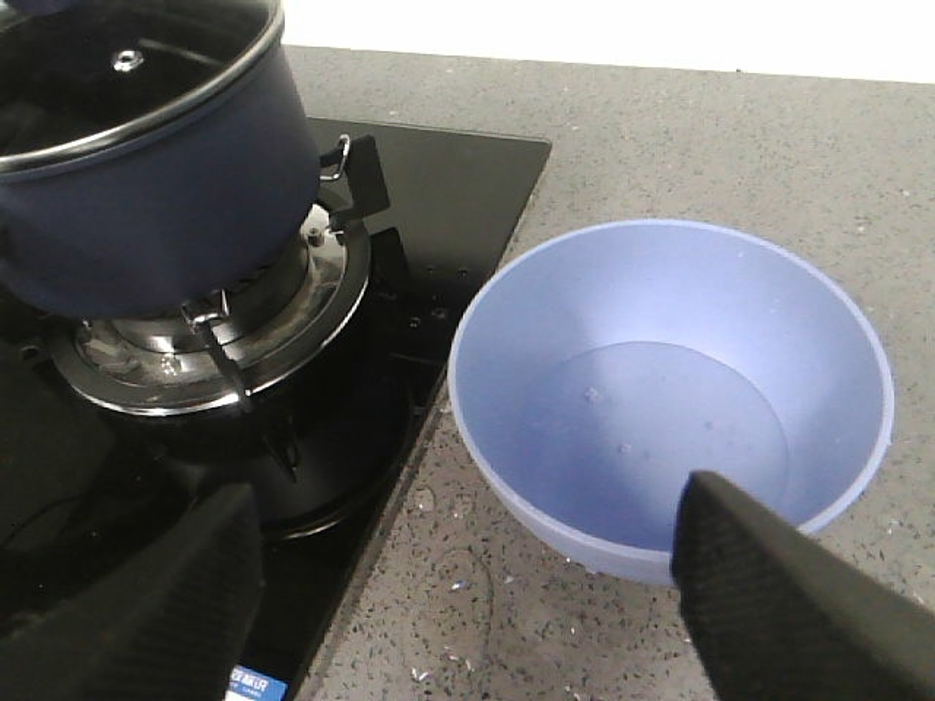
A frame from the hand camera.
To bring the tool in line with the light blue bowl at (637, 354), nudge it right.
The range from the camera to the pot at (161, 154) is 254 millimeters.
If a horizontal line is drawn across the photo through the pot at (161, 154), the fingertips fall below it.
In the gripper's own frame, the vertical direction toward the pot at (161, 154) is up.
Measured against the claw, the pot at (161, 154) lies left.
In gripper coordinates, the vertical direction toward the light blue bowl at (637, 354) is down.
